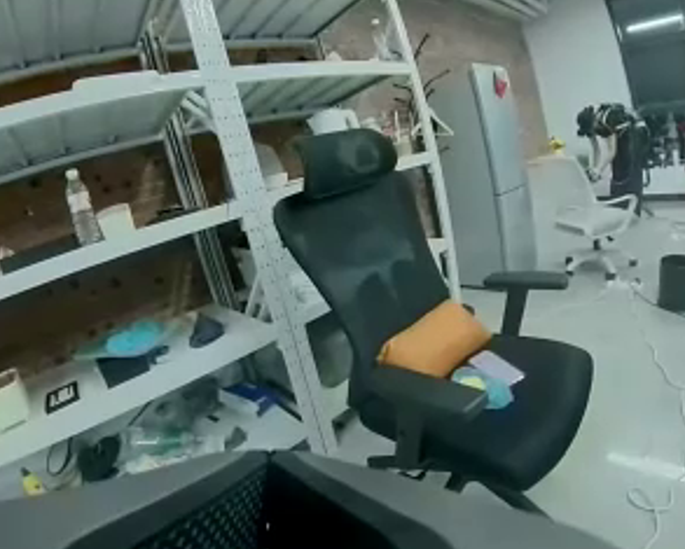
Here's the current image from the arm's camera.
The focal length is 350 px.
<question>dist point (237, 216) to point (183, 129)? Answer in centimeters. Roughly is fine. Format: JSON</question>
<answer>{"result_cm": 73}</answer>
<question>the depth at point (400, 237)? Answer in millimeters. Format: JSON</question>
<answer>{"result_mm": 1049}</answer>
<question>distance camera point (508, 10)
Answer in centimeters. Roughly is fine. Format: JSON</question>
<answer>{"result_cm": 338}</answer>
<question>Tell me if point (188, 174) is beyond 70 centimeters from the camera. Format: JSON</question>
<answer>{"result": true}</answer>
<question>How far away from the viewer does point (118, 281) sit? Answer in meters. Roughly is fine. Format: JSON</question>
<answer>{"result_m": 1.34}</answer>
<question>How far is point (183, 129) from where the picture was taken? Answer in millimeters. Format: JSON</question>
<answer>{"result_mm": 1415}</answer>
